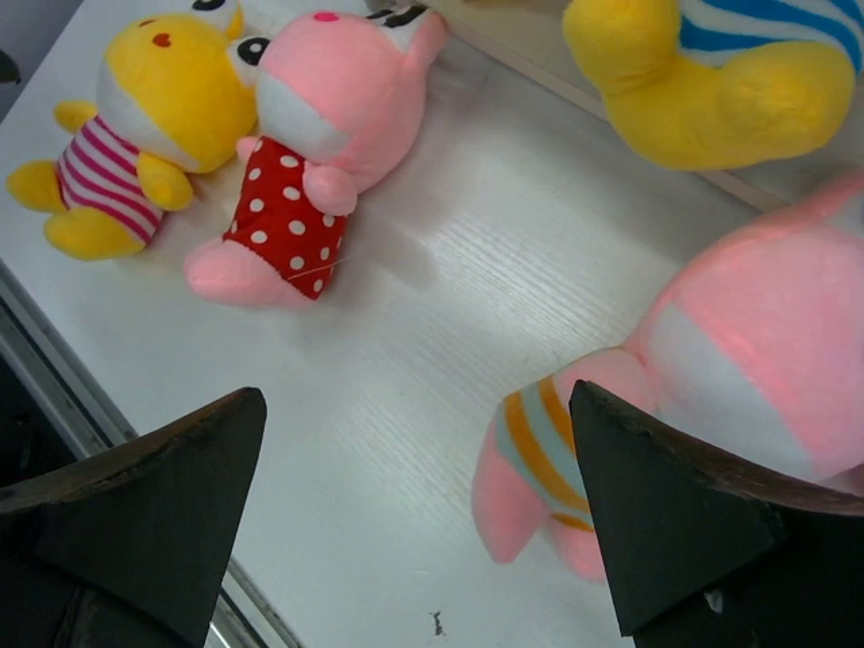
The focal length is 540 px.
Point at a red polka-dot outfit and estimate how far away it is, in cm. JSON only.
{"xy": [277, 223], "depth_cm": 27.9}
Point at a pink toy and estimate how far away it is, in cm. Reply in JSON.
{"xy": [340, 74], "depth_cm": 25.8}
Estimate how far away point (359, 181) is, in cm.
30.4
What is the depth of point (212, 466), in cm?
11.4
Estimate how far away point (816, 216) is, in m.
0.177
